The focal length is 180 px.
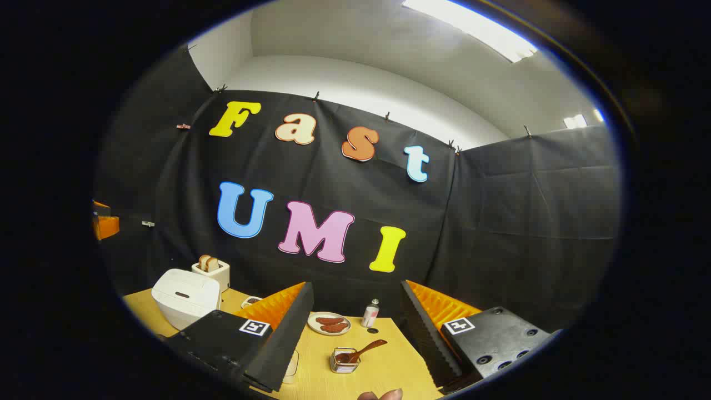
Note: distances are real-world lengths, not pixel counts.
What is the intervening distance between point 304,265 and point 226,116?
1.203 m

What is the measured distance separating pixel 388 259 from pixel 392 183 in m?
0.498

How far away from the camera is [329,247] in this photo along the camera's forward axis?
0.909 meters

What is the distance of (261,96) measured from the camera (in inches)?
35.99

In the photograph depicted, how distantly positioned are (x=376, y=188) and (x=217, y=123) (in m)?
1.178

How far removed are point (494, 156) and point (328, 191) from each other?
42.20 inches

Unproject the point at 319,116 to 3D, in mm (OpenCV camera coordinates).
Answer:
(-234, -627, 994)

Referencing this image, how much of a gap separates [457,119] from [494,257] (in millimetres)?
1713

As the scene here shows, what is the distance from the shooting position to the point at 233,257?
2.640 ft

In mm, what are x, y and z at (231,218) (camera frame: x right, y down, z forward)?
(-689, 95, 809)

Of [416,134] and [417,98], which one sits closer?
[416,134]

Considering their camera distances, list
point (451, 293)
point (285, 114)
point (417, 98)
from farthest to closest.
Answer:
1. point (417, 98)
2. point (285, 114)
3. point (451, 293)

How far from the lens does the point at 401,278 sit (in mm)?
960

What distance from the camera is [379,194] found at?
1001mm

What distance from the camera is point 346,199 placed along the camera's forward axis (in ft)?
3.133

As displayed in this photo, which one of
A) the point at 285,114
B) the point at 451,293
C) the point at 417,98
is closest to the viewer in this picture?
the point at 451,293

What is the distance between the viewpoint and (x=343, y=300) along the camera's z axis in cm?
87.8

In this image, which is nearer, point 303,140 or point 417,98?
point 303,140

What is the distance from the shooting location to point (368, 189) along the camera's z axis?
99.0 cm

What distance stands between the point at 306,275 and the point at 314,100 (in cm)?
126.6

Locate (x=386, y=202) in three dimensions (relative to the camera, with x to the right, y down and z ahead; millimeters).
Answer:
(169, -6, 1000)

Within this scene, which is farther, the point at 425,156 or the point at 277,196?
the point at 425,156

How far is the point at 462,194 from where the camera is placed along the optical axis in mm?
1026
